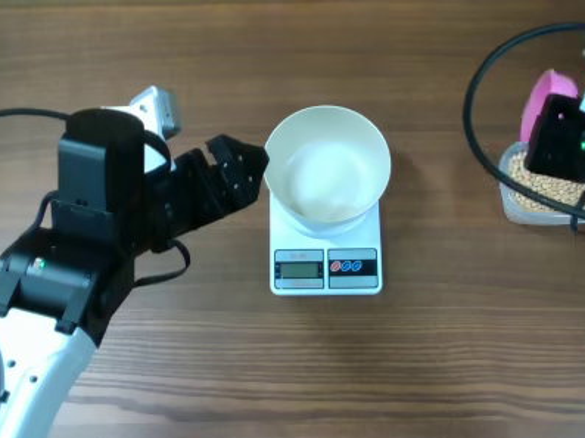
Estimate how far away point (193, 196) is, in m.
0.60
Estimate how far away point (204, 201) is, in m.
0.60
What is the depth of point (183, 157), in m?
0.59
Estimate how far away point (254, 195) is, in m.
0.61
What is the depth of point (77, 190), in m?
0.49
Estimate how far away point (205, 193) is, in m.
0.59
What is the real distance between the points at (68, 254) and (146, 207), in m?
0.10
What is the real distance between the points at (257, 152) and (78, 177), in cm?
20.9
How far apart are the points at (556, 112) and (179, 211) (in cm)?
32.5
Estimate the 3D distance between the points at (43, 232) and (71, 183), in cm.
5.4
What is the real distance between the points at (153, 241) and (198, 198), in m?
0.06
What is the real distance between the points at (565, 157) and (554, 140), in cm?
1.6
